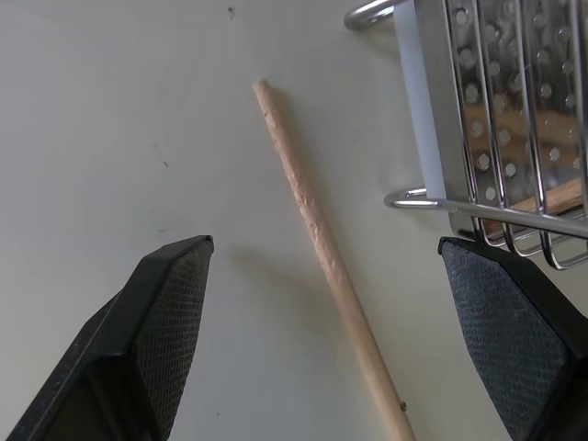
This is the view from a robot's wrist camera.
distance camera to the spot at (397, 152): 12.3 cm.
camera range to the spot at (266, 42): 11.1 cm.
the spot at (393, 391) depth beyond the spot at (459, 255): 3.9 cm.
